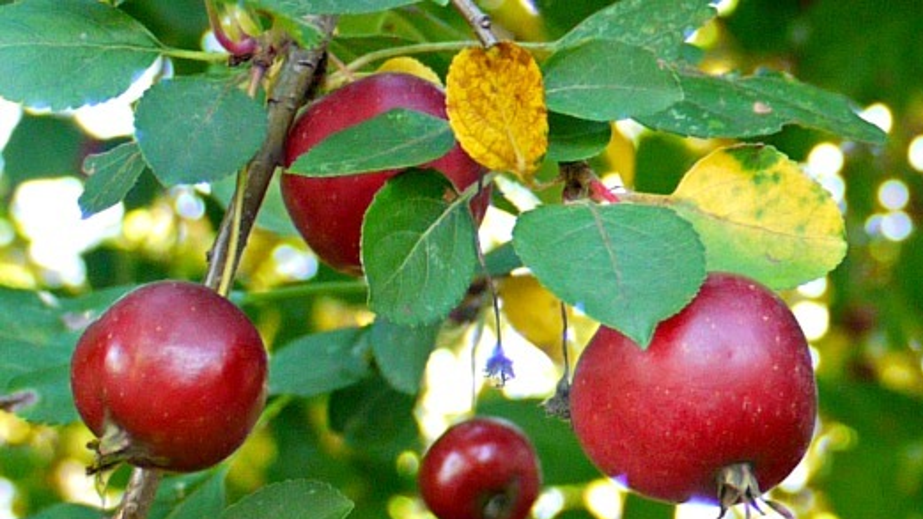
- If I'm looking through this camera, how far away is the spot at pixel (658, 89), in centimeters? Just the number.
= 32.8
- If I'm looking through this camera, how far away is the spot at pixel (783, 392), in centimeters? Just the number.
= 32.4
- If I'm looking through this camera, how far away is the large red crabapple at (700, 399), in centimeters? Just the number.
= 32.1
